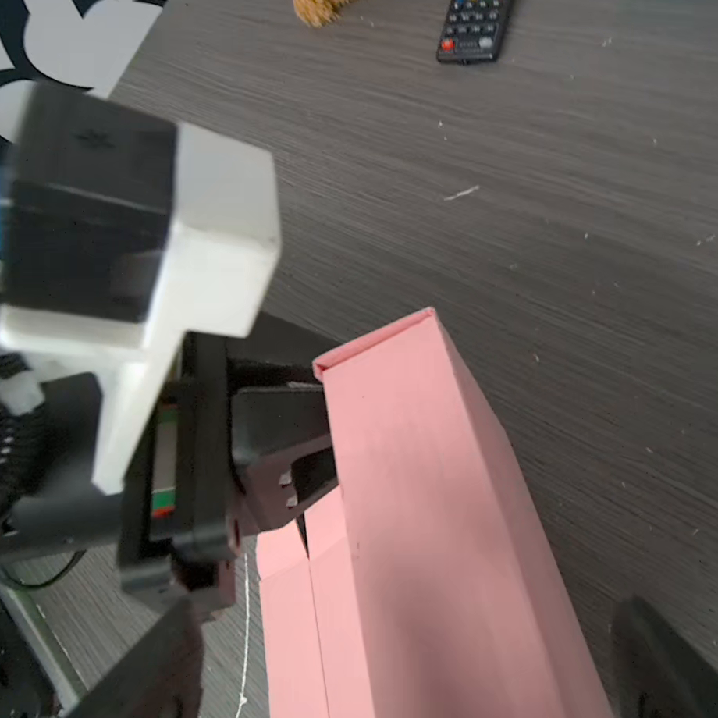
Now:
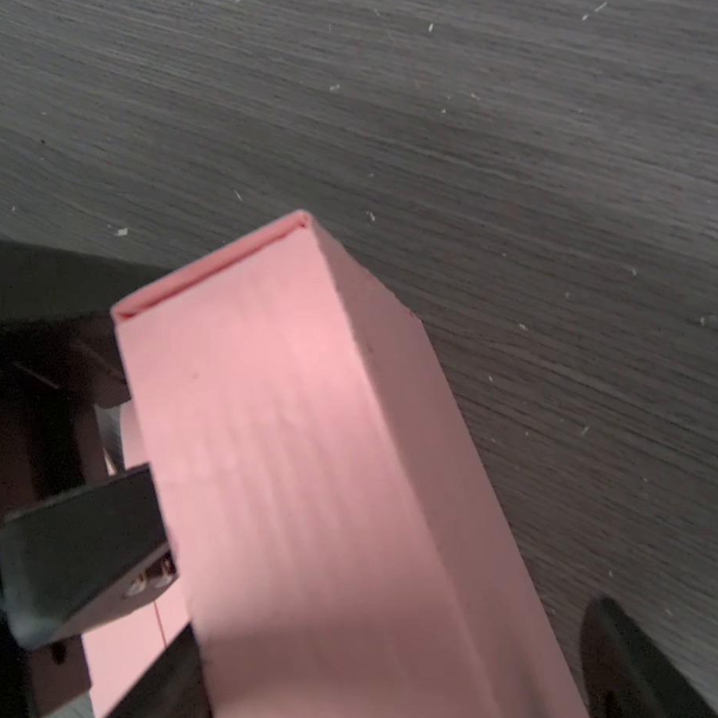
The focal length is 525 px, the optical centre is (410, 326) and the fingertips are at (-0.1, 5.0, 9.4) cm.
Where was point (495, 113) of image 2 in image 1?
[631, 299]
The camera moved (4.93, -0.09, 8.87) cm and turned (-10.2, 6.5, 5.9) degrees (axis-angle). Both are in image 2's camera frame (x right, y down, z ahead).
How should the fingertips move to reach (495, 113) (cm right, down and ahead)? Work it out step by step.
Same point in image 1: (631, 299)
Lens distortion: small, but non-square pixels can throw off triangulation
Depth: about 18.6 cm
Right of the camera: about 3.0 cm
Down from the camera: about -7.1 cm
Offset = (right, down, depth) - fingertips = (3.0, -7.1, 18.6) - (-0.1, 5.0, 9.4) = (3.1, -12.1, 9.2) cm
Between the fingers? no
